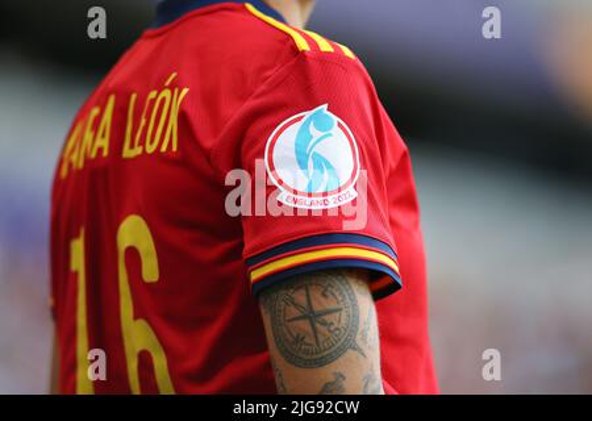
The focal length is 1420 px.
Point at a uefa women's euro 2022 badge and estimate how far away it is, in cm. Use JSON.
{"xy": [313, 161], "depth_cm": 126.7}
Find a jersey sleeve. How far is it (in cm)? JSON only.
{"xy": [315, 175], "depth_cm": 126.1}
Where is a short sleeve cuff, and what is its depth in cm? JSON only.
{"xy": [328, 259], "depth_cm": 122.7}
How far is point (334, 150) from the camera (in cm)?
126.7
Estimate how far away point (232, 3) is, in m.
1.481
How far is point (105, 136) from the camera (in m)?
1.524
